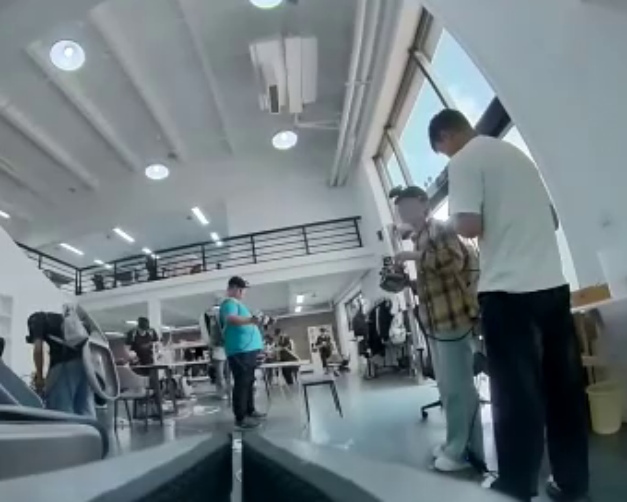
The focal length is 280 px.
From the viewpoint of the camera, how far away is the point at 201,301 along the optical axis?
18.062 ft

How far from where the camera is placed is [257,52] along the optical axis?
386.7 cm

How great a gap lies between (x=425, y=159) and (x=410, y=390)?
3.223 m

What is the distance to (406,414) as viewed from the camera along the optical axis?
2402 millimetres

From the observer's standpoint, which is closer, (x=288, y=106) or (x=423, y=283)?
(x=423, y=283)

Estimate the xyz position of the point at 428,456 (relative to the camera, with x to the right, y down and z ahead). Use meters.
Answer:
(0.782, 1.198, 1.447)

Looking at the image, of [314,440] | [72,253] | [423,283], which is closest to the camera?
[423,283]

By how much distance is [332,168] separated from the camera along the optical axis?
638.3cm

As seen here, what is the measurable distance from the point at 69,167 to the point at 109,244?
2.183 m

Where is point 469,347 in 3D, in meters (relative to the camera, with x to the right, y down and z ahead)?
(0.872, 0.489, 1.449)

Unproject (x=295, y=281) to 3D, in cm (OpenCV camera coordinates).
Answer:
(-37.0, 66.0, 614.5)

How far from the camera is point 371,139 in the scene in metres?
5.378

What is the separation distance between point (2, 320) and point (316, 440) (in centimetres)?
413.9

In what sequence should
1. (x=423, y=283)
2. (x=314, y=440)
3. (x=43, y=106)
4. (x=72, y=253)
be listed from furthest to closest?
(x=72, y=253), (x=43, y=106), (x=314, y=440), (x=423, y=283)

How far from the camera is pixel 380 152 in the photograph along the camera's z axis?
5.746 metres

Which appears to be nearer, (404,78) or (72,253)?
(404,78)

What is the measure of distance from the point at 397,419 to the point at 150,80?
6251mm

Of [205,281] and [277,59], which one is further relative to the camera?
[205,281]

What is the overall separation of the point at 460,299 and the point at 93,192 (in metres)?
8.119

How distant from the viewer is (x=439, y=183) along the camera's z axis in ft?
12.346

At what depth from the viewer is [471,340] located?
1.470 metres

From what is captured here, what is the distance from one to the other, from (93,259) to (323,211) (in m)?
5.989

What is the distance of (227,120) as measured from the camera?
5650 mm
